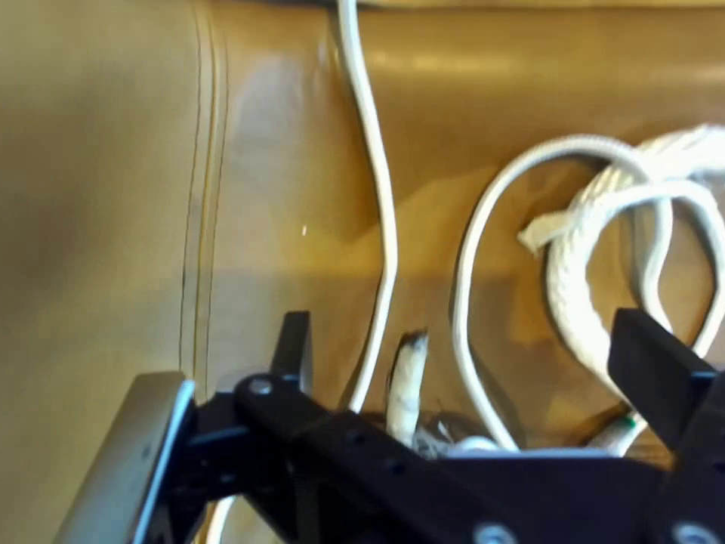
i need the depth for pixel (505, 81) Close to 244 millimetres.
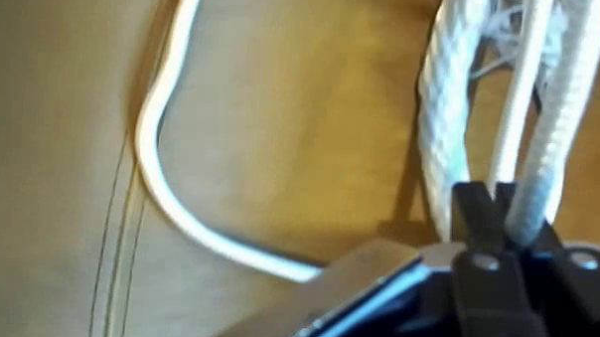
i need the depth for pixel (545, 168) Close to 136 millimetres.
